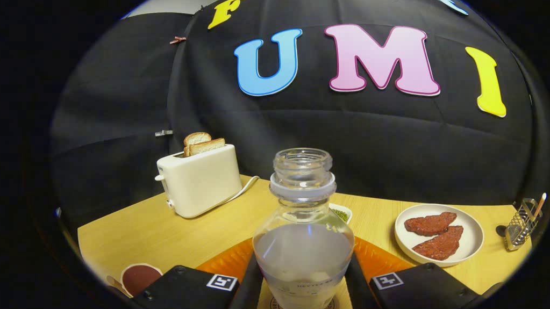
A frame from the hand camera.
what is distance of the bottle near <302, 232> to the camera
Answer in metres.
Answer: It's roughly 0.086 metres from the lens.
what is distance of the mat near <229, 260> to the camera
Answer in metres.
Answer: It's roughly 0.096 metres from the lens.
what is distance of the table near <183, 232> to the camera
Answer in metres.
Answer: It's roughly 0.329 metres from the lens.
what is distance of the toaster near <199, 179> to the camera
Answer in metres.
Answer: It's roughly 0.402 metres from the lens.
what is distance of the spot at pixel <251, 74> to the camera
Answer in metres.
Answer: It's roughly 0.631 metres from the lens.
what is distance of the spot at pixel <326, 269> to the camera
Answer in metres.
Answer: It's roughly 0.074 metres from the lens.
